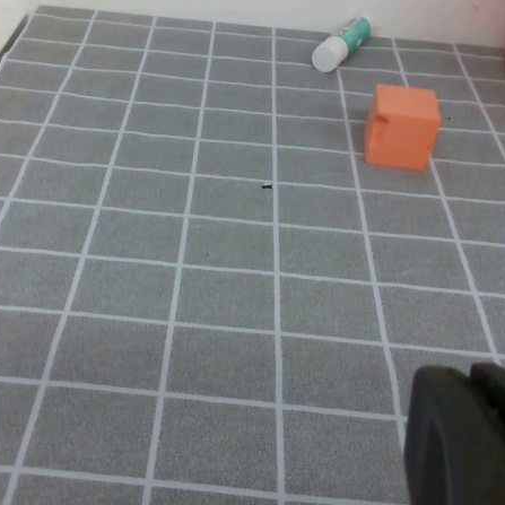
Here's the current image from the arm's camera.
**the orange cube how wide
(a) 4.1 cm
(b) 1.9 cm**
(a) 4.1 cm

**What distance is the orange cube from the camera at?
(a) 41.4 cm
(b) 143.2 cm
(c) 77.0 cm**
(a) 41.4 cm

